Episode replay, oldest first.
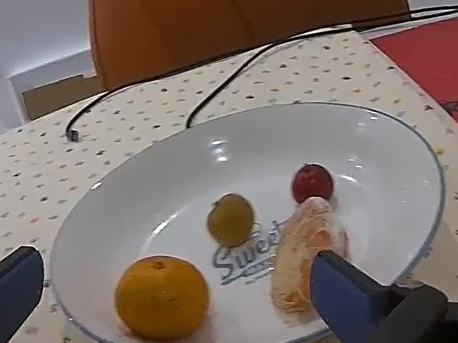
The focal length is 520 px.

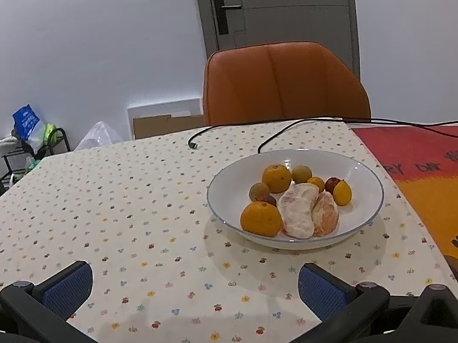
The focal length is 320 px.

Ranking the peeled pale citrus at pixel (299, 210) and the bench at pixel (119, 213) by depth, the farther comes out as the bench.
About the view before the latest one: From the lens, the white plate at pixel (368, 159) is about 11.3 inches away.
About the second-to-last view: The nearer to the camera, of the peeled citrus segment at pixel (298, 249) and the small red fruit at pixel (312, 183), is the peeled citrus segment.
